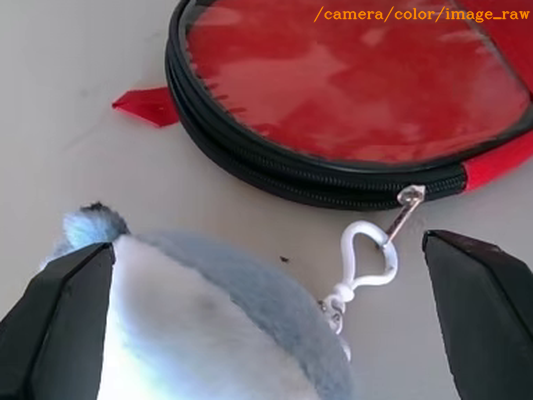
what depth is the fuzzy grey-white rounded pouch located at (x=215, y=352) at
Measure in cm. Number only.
14.0
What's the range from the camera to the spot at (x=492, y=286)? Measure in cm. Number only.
9.5
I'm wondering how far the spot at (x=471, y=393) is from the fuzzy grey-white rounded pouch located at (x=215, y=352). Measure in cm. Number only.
6.5
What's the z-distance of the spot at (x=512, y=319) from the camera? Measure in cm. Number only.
8.8
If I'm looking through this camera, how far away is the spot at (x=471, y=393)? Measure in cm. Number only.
9.9
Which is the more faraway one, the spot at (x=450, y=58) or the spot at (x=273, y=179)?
spot at (x=450, y=58)
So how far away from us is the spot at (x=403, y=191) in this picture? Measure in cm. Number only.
23.0
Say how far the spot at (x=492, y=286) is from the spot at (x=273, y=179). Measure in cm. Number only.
15.4
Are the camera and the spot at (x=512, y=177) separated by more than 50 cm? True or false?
false
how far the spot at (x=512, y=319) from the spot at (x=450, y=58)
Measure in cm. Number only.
22.0
